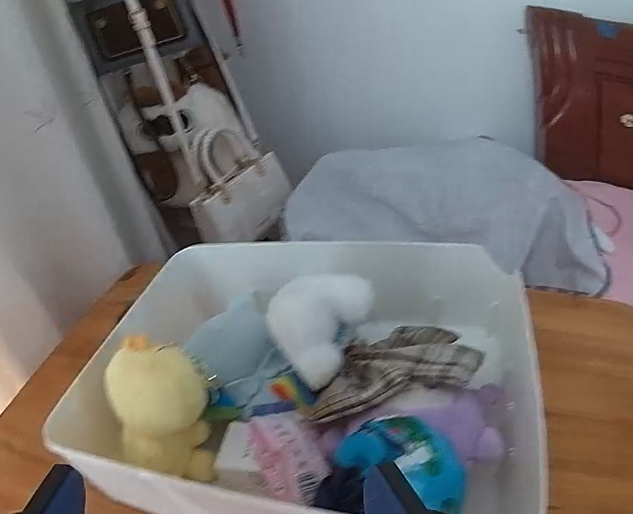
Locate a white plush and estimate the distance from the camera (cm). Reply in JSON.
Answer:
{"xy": [316, 313], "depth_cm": 28.5}

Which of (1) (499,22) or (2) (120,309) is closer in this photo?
(2) (120,309)

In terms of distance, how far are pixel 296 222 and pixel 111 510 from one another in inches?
21.70

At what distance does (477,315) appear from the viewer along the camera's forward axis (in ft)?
1.231

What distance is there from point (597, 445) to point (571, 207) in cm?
46.5

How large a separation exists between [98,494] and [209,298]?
0.225 meters

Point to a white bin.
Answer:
(106, 381)

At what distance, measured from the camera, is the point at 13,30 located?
0.412 metres

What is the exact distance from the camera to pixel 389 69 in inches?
37.84

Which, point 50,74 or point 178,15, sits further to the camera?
point 178,15

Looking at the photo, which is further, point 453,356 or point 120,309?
point 120,309

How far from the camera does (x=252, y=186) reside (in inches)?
31.43

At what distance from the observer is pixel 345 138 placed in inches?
42.39

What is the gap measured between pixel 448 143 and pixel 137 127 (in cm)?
60.2

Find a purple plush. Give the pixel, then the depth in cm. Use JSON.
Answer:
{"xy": [468, 420], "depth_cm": 23.8}

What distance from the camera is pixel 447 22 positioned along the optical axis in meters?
0.869

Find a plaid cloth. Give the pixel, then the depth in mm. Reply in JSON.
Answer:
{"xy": [397, 373], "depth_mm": 255}

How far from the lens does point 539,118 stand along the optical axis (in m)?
0.850

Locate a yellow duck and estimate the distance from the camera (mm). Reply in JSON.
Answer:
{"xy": [160, 405], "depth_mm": 248}

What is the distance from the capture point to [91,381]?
288 millimetres

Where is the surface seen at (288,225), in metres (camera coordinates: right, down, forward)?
(-0.046, -0.053, 0.739)

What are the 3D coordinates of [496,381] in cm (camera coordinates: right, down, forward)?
(14.9, 9.2, 32.4)

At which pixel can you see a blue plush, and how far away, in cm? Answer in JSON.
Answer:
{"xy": [230, 342], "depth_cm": 32.6}
